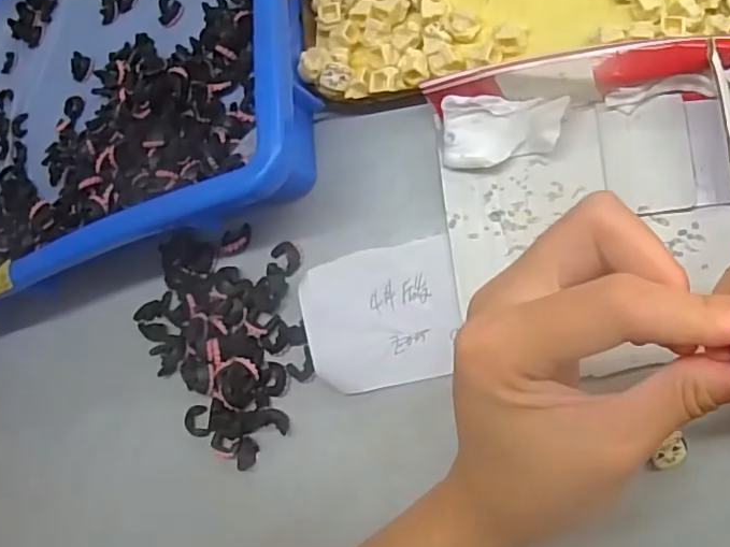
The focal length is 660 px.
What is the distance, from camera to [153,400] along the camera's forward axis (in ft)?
1.078

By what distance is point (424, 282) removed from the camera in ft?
0.942

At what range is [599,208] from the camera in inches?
6.69

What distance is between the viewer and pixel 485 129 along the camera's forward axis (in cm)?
27.9

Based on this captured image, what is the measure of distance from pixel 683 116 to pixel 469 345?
15.4cm

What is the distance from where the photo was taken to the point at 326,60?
29.6 centimetres

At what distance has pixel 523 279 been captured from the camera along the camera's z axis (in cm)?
18.5

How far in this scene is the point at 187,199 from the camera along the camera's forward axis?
264 millimetres

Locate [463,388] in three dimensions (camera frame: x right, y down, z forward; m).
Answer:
(0.027, 0.032, 0.182)

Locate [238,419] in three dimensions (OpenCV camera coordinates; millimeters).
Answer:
(-62, 66, 308)

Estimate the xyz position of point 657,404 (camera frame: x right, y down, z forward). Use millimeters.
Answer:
(79, 35, 164)

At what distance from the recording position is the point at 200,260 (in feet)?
1.074

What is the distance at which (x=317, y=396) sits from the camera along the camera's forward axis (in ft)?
1.000
